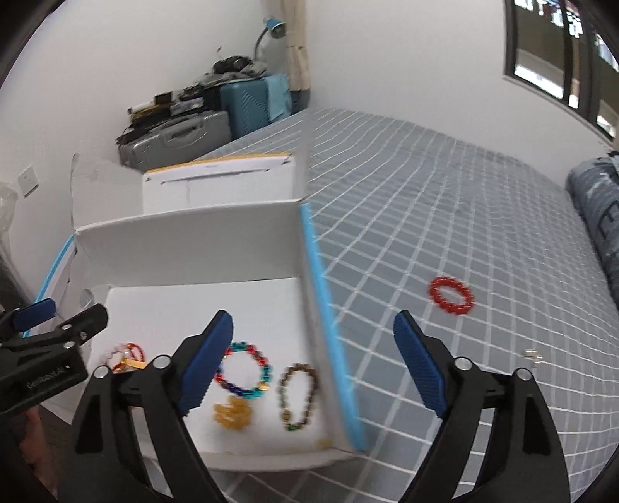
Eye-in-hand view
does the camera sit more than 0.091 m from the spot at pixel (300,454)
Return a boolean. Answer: true
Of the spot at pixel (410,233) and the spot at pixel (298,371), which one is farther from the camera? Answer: The spot at pixel (410,233) is farther.
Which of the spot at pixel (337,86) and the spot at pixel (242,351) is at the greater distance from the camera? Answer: The spot at pixel (337,86) lies farther out.
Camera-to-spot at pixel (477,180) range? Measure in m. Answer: It's roughly 0.653 m from the lens.
